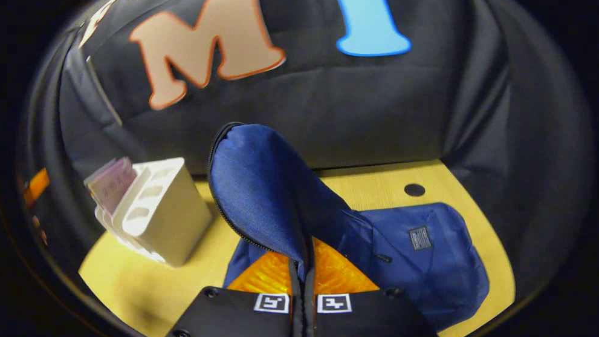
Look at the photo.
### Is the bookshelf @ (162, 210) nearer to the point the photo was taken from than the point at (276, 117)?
Yes.

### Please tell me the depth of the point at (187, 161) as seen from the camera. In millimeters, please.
I'd say 551 mm.

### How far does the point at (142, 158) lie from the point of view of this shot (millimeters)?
536 mm.

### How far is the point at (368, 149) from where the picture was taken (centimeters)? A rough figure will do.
Its depth is about 49 cm.

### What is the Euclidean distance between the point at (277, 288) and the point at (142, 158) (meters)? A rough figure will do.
0.74 m or so.

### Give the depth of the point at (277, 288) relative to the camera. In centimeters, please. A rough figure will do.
The camera is 8 cm from the point at (277, 288).

